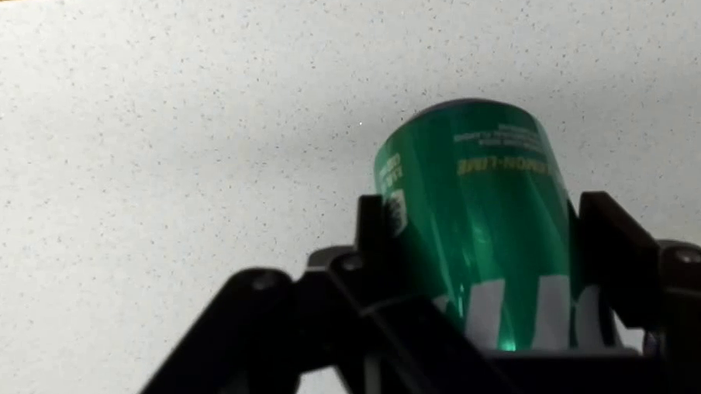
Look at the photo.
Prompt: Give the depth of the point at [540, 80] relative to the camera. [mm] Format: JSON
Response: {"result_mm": 493}

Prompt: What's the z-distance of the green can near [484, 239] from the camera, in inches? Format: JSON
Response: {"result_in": 5.3}

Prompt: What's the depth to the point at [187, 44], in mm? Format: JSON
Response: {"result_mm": 471}

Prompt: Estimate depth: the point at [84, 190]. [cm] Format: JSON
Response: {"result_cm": 51.3}

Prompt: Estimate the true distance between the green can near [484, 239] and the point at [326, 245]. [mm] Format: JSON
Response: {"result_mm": 413}

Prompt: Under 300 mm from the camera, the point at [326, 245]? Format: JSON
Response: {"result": false}

